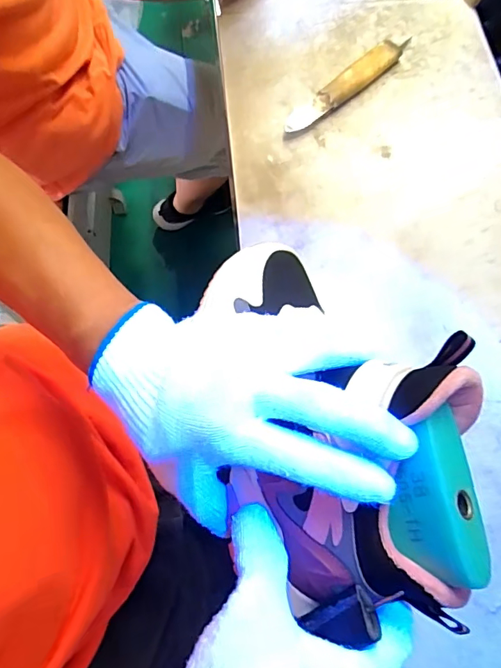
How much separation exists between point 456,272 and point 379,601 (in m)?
0.301

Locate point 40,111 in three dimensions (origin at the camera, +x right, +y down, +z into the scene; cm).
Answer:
(-27.7, -29.1, 60.4)

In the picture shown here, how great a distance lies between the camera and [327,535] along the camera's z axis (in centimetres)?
26.6

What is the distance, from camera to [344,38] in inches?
21.16

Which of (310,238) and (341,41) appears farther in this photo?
(341,41)

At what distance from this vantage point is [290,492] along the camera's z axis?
280mm

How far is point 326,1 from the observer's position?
556 millimetres

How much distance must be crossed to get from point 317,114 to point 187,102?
327 millimetres

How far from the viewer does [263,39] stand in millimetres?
533

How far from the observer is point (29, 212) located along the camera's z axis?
311 millimetres

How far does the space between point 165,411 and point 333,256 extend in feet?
0.803

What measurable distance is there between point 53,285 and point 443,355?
242 mm

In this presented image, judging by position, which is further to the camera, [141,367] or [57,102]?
[57,102]

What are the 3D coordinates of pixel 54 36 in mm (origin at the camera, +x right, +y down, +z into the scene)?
(-240, -363, 564)

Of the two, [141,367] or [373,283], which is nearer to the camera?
[141,367]

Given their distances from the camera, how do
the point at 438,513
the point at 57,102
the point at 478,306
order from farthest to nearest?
the point at 57,102 → the point at 478,306 → the point at 438,513

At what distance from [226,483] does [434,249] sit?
29.2 centimetres

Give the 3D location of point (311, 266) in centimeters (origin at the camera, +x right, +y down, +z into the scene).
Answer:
(5.7, -6.3, 44.2)

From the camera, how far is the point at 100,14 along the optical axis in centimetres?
67.1

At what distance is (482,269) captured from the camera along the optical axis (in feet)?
1.454

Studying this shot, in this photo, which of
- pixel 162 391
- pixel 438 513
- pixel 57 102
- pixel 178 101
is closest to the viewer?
pixel 438 513

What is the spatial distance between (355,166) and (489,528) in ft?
1.132

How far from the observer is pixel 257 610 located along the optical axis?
9.72 inches
